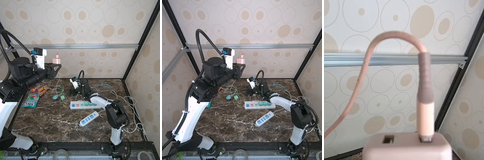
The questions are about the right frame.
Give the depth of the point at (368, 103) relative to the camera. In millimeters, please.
674
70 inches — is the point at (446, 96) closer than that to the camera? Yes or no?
yes
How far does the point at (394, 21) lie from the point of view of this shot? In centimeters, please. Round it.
56
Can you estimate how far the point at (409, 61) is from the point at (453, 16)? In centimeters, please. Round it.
24
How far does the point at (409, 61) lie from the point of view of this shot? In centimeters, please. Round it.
63
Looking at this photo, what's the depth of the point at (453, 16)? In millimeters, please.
676
